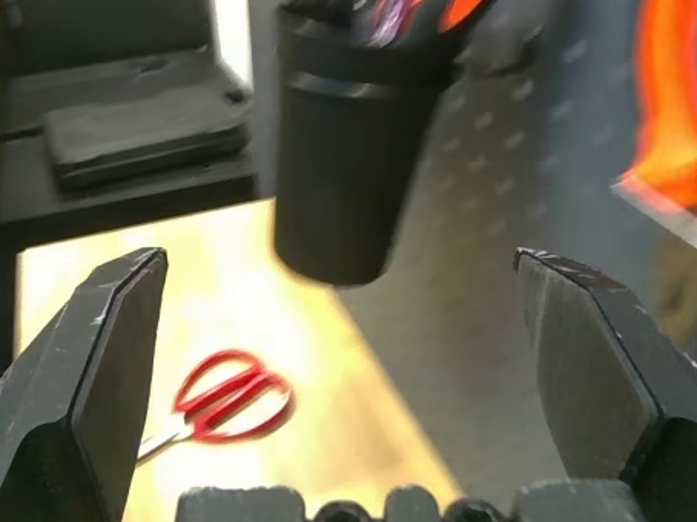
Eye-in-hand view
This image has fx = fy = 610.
Is it the spot at (x=234, y=249) or the spot at (x=346, y=247) that's farther from the camera? -> spot at (x=234, y=249)
Depth reading at the spot at (x=594, y=189)? Measure in inches. Number only. -> 10
For this image, is the camera closer to the spot at (x=353, y=464) or not, when compared with the spot at (x=535, y=103)? -> no
